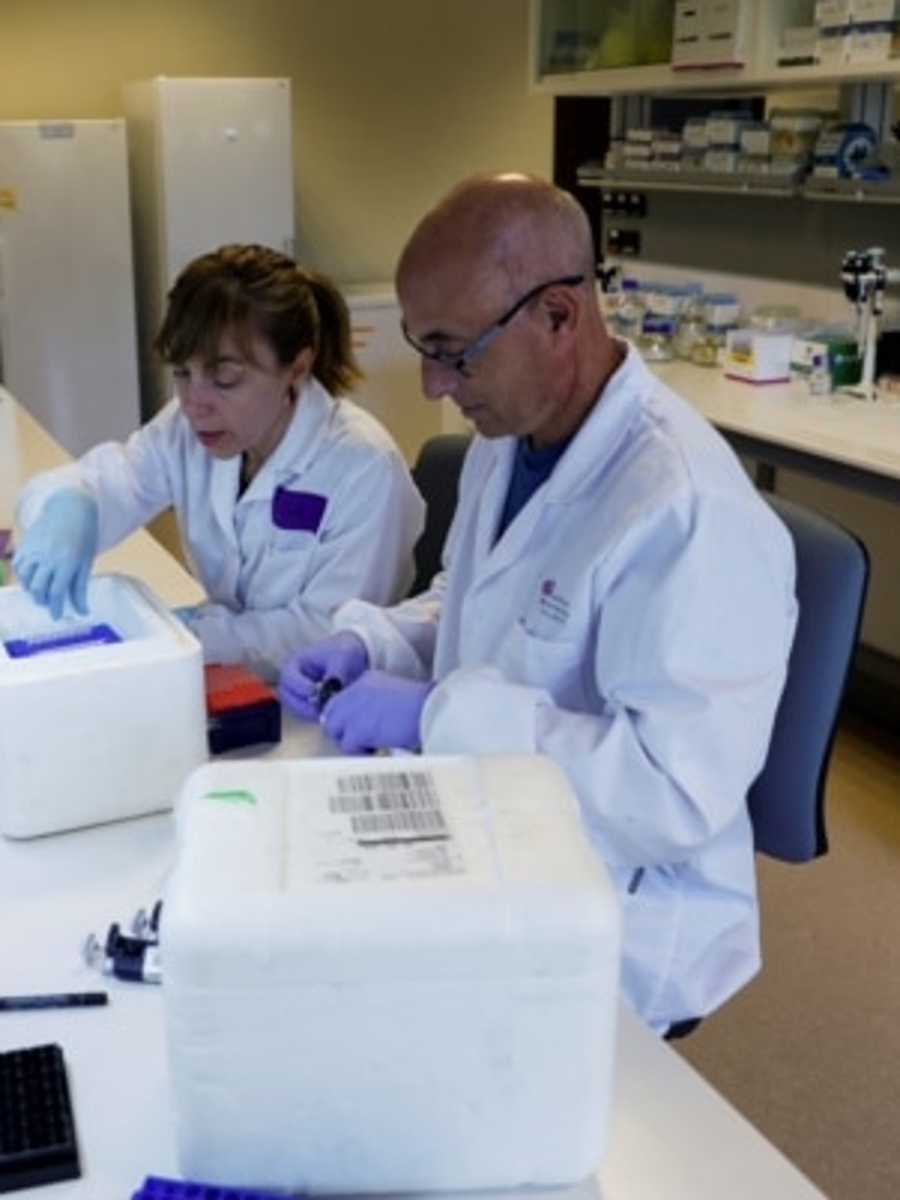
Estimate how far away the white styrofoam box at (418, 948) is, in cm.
80.1
